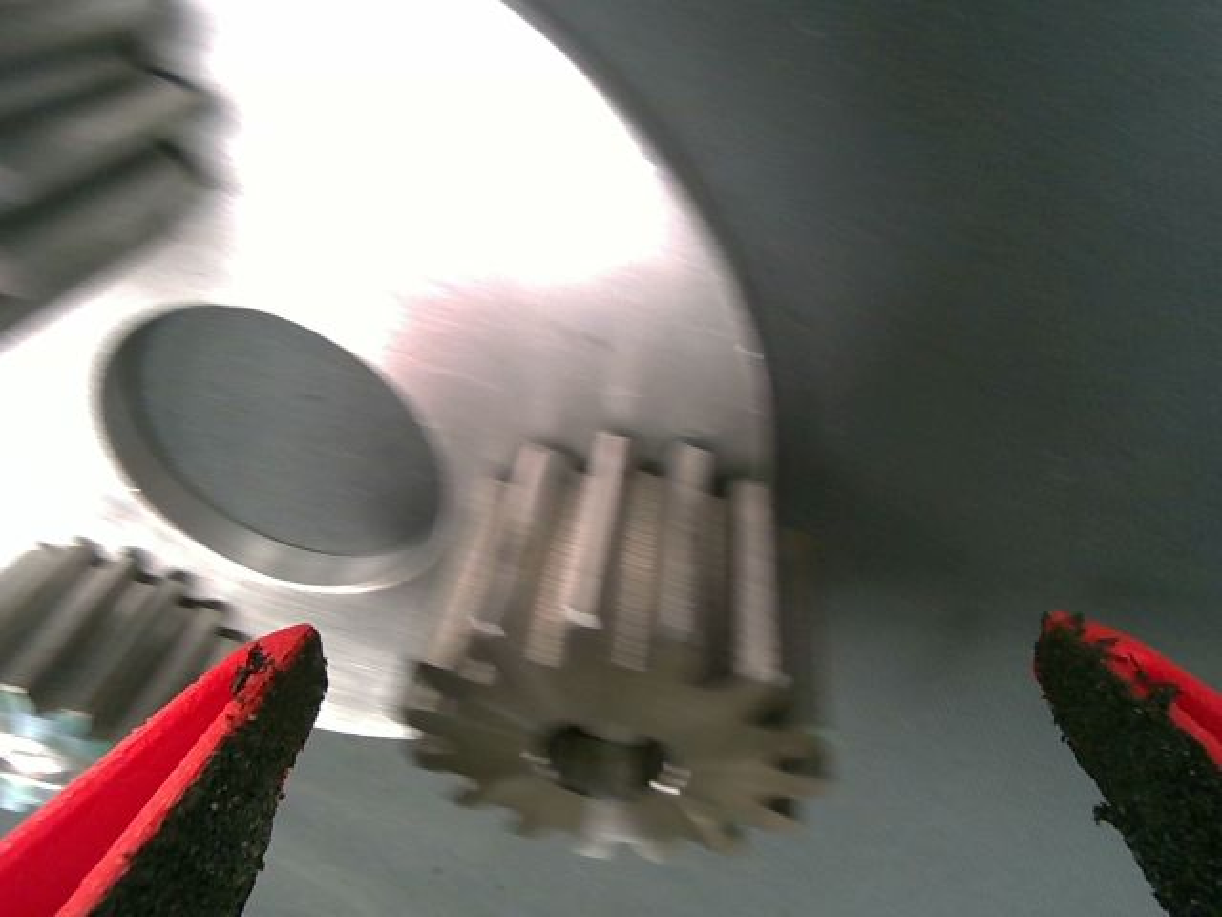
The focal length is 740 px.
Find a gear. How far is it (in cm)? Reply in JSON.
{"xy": [600, 686], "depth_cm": 7.6}
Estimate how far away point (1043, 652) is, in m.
0.093
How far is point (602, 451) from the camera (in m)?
0.092
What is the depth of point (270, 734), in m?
0.080
